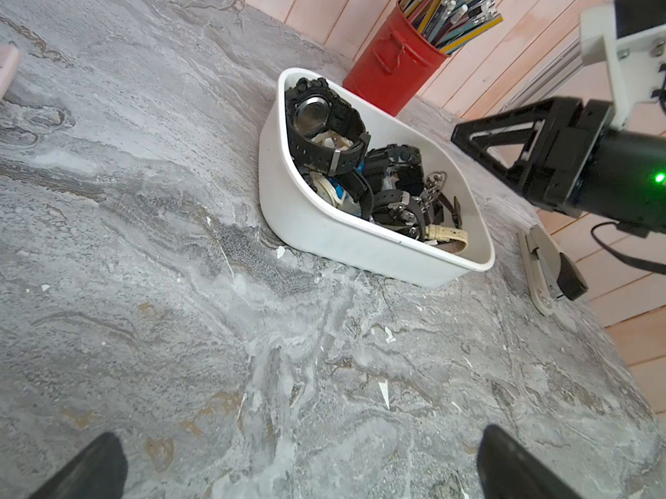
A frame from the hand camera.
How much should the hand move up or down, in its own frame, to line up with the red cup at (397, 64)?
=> up by 7.1cm
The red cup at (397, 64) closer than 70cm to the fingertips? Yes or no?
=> yes
